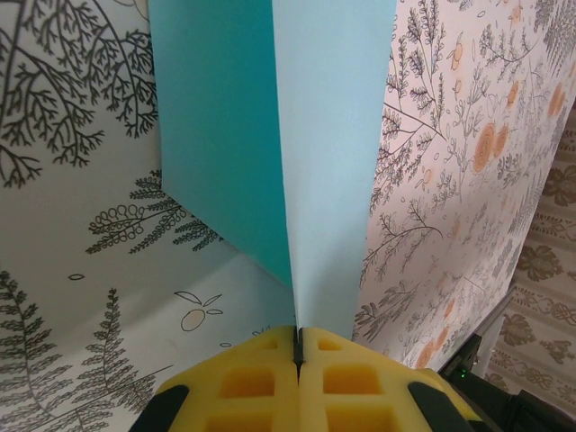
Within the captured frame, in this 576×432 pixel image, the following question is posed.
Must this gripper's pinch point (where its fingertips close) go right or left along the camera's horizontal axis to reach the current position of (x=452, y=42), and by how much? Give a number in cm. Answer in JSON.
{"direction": "right", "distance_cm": 8.3}

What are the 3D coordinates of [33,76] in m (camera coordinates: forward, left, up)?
(0.067, 0.049, 0.027)

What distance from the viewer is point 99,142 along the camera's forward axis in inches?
3.08

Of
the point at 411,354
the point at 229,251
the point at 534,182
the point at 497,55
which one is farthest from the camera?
the point at 534,182

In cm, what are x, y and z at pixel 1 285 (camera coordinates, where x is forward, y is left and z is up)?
(7.3, 6.1, -1.5)

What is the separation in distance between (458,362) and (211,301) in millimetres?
426

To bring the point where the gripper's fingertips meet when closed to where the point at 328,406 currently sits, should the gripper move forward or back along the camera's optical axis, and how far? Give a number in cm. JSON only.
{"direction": "back", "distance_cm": 3.7}

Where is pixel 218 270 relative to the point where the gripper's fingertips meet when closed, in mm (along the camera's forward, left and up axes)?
(21, 26, 17)

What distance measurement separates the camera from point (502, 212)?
1.272ft

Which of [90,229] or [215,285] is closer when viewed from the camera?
[90,229]

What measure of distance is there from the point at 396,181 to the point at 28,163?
0.158 m

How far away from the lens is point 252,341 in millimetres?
81

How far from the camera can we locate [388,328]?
0.242m

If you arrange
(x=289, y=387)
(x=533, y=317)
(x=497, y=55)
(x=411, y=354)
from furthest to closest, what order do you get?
(x=533, y=317) > (x=411, y=354) > (x=497, y=55) > (x=289, y=387)

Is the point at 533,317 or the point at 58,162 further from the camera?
the point at 533,317

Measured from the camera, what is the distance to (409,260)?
231mm

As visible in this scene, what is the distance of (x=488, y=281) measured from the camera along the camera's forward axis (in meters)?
0.449

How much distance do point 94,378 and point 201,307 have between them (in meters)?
0.035

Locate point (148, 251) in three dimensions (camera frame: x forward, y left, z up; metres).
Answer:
(0.095, 0.039, -0.010)

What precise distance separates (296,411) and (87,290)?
6.1 cm

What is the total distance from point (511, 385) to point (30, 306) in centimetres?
82.9

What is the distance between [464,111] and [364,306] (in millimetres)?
139

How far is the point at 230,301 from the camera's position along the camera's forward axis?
0.405 ft

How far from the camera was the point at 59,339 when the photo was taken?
0.085 m

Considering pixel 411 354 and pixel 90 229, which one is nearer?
pixel 90 229

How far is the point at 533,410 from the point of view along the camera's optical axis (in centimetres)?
35.5

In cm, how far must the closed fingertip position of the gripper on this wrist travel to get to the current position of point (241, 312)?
4.1
